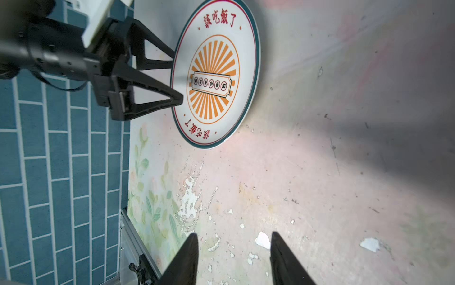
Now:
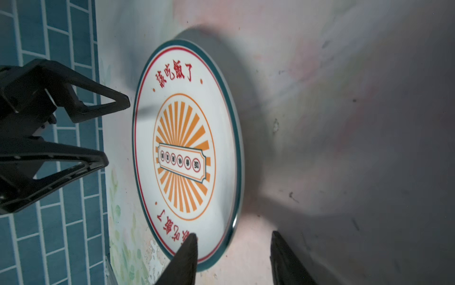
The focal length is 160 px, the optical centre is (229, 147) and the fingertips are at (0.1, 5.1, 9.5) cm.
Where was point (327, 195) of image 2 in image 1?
[352, 112]
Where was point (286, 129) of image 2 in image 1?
[328, 73]
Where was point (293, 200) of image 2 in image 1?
[326, 119]
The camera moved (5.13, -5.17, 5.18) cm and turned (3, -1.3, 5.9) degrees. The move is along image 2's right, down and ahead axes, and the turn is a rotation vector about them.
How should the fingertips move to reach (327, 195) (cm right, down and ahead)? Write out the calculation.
Match in image 1: (352, 112)
Lens distortion: small
With the camera's turn undone = (352, 112) rotated by (-3, 1.3, -5.9) degrees = (352, 107)
Disparity in y = 107 - 195 = -88 px
Pixels from centre = 107 - 147 = -40 px
Depth = (focal length · move down - pixels from centre · move ahead) / disparity = (160 · (-5.17) - (-40) · 5.18) / (-88) = (-827.2 - (-207.2)) / (-88) = -620 / (-88) = 7.0 cm
Right of the camera = (x - centre x) · depth / focal length = (327 - 229) · 7.0 / 160 = 4.3 cm
Down from the camera = (y - centre y) · depth / focal length = (195 - 147) · 7.0 / 160 = 2.1 cm
From the fingertips = (right, down, depth) - fingertips = (4.3, 2.1, 7.0) - (0.1, 5.1, 9.5) = (4.2, -3.0, -2.5) cm
Would the fingertips close on that exact spot? no
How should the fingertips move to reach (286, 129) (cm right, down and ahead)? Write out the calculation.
Match in image 1: (328, 73)
Lens distortion: small, but non-square pixels can throw off triangulation
Depth by eye ≈ 8.7 cm
Right of the camera = (x - centre x) · depth / focal length = (286 - 229) · 8.7 / 160 = 3.1 cm
Down from the camera = (y - centre y) · depth / focal length = (129 - 147) · 8.7 / 160 = -1.0 cm
From the fingertips = (right, down, depth) - fingertips = (3.1, -1.0, 8.7) - (0.1, 5.1, 9.5) = (3.0, -6.1, -0.8) cm
Would the fingertips close on that exact spot? no
